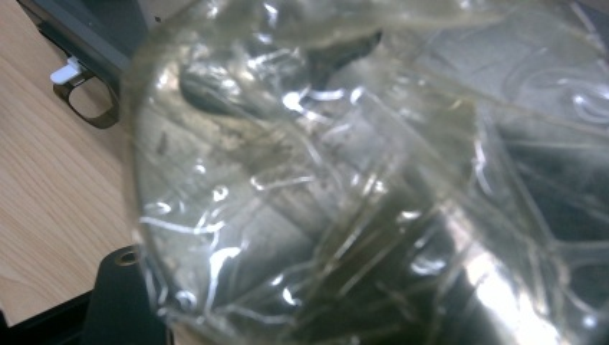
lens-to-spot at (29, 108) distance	31.2 cm
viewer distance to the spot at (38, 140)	29.7 cm
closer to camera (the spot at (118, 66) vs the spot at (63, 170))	the spot at (118, 66)
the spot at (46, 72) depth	33.5 cm
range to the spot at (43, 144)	29.6 cm
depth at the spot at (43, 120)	30.8 cm
